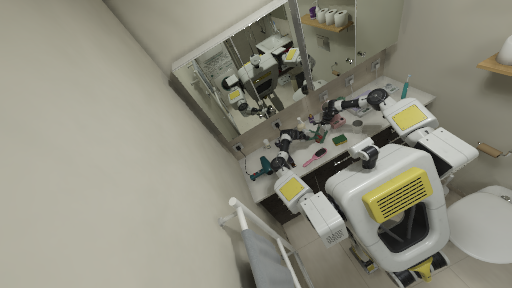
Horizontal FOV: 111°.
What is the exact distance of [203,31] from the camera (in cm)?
99.9

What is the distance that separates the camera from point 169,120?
0.762 meters

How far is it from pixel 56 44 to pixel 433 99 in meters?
2.017

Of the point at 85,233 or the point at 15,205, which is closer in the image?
the point at 15,205

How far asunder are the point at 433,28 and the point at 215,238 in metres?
1.712

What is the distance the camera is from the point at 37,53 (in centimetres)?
35.3

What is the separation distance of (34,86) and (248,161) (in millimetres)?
1419

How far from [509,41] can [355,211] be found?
3.408ft

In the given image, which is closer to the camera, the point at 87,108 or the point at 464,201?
the point at 87,108

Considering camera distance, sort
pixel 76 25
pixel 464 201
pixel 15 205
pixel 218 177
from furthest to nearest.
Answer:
pixel 464 201 → pixel 218 177 → pixel 76 25 → pixel 15 205

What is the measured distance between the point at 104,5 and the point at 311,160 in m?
1.461

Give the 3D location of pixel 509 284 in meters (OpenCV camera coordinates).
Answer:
(1.745, 0.967, 1.235)

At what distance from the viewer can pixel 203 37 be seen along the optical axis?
101.7 cm

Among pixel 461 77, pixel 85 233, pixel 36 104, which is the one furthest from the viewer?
pixel 461 77

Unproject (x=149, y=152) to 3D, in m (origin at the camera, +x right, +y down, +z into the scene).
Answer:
(-0.303, 0.024, 0.511)

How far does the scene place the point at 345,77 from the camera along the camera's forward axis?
1.542 meters

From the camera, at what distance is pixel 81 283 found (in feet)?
0.751

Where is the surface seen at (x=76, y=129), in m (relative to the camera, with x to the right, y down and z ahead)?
(-0.340, -0.027, 0.340)

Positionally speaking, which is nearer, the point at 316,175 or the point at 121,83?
the point at 121,83

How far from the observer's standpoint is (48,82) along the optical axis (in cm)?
34.0

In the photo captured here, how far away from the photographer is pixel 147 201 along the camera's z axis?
405 mm

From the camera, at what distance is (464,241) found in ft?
3.693

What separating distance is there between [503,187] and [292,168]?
1437 mm
